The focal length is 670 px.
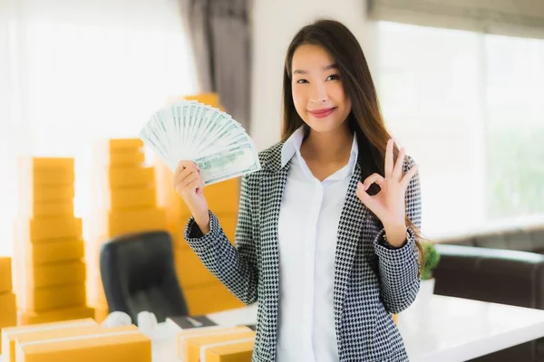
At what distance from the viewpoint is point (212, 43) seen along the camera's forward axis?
4266 millimetres

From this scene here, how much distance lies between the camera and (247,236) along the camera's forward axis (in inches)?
60.4

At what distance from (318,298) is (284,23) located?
361 cm

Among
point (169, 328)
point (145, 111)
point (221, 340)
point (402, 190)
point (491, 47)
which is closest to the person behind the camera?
point (402, 190)

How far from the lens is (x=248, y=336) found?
5.47 ft

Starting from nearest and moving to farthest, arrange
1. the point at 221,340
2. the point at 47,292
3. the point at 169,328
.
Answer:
1. the point at 221,340
2. the point at 169,328
3. the point at 47,292

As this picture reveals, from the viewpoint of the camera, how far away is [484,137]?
224 inches

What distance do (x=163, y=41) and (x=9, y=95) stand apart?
1.01 meters

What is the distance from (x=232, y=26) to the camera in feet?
14.3

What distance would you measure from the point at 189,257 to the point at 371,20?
8.30 feet

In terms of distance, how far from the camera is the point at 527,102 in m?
6.04

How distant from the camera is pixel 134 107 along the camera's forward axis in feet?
13.3

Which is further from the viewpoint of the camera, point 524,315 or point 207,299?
point 207,299

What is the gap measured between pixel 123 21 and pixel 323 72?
9.34 ft

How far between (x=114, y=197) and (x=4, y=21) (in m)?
1.15

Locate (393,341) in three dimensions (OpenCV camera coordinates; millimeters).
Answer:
(259, 344, 1423)

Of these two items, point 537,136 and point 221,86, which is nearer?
point 221,86

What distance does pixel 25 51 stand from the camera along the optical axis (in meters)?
3.66

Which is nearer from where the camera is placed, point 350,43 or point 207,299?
point 350,43

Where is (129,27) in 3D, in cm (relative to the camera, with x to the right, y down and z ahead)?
(-86, -93, 402)

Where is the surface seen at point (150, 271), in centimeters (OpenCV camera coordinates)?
(-53, 39, 291)

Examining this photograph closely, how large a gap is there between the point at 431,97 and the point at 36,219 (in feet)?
11.2

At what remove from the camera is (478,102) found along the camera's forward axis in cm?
566
